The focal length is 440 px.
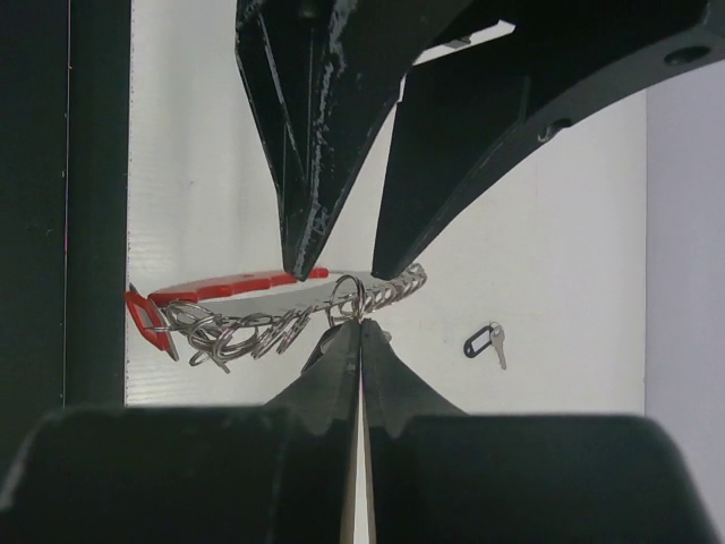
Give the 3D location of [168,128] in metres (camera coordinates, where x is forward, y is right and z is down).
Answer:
(0.331, -0.148, -0.113)

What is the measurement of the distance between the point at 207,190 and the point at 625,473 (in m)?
0.355

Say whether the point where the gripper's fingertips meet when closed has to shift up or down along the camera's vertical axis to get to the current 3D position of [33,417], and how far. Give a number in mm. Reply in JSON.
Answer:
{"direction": "down", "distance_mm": 75}

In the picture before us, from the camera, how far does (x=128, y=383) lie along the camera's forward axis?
320mm

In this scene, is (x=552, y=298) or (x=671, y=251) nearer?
(x=552, y=298)

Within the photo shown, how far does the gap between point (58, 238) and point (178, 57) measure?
161 millimetres

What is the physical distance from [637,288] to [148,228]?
25.77 inches

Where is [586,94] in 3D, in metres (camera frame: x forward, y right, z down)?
(0.106, 0.054, -0.044)

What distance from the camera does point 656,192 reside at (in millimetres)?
659

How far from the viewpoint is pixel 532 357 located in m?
0.537

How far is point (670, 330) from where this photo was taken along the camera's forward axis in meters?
0.641

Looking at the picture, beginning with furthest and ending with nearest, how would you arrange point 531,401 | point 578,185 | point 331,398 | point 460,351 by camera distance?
point 578,185
point 531,401
point 460,351
point 331,398

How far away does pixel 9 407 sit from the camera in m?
0.283

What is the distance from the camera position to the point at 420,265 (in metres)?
0.448

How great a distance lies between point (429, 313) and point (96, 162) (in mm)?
319

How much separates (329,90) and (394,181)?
66mm

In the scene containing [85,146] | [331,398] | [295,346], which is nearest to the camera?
[331,398]

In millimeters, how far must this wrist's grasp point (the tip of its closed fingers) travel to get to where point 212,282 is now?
229

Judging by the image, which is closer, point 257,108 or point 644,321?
point 257,108

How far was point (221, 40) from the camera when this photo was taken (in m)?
0.350

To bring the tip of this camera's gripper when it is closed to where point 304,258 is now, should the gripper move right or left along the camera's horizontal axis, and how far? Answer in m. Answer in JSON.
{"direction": "left", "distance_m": 0.018}

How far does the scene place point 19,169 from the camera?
284 millimetres

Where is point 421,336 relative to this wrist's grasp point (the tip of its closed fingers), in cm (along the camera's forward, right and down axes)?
(30.3, 6.1, 4.2)

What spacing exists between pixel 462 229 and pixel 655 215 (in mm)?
381

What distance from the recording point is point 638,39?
0.090m

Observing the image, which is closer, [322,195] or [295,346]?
[322,195]

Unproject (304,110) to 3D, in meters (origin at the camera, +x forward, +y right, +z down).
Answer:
(0.125, -0.017, -0.048)
